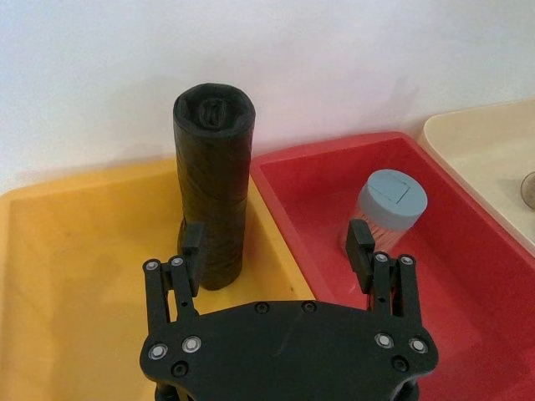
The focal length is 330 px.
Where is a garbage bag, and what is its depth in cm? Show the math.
Pixel: (213, 189)
Edges: (180, 187), (247, 187)
Apparent size = 247 - 180 = 67 px
Actual size: about 4.1 cm
Depth = focal length * actual size / apparent size = 330 * 4.1 / 67 = 20.2 cm
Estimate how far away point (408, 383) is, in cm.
9.8
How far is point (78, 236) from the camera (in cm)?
27.6
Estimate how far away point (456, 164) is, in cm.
45.0
